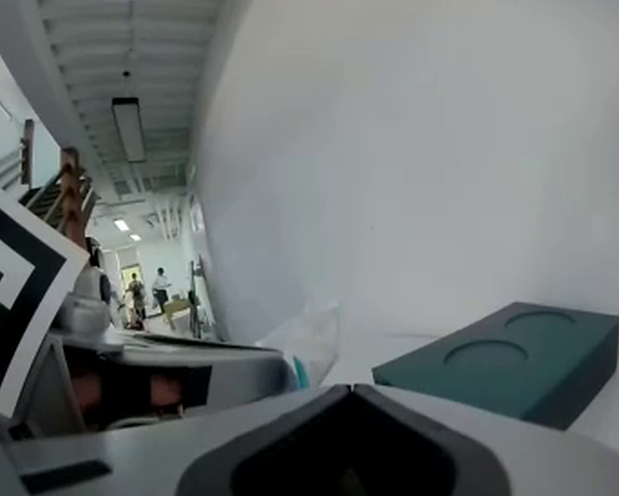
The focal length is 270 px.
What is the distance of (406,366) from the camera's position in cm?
25.3

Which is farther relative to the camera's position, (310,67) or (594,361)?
(310,67)

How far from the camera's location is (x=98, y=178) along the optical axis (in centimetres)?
311.6

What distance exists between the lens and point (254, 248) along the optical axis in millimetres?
1351

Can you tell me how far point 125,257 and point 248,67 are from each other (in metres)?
4.005

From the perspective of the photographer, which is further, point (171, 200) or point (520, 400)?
point (171, 200)

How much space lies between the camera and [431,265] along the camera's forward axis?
1.441 feet

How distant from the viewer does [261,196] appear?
112.5 centimetres

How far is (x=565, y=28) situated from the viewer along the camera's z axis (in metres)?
0.181

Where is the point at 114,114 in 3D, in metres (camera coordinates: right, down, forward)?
(-1.508, -0.992, 1.796)

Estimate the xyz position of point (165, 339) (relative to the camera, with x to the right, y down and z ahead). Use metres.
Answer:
(-0.088, 0.054, 0.156)

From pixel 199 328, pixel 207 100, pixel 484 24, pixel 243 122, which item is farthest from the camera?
pixel 199 328

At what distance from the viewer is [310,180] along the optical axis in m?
0.753

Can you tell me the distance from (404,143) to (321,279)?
474mm

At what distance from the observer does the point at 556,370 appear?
158mm

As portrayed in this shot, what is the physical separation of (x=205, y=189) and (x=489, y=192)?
2.349 meters

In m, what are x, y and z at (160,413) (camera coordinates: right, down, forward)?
(-0.070, 0.074, 0.109)

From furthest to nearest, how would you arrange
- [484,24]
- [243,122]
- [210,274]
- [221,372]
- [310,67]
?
[210,274] > [243,122] > [310,67] > [484,24] > [221,372]

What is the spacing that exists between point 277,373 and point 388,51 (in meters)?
0.541

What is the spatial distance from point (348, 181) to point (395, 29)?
0.326 meters

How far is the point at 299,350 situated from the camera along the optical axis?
0.164 meters

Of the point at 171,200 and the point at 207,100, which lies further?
the point at 171,200

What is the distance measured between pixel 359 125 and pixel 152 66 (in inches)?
85.15
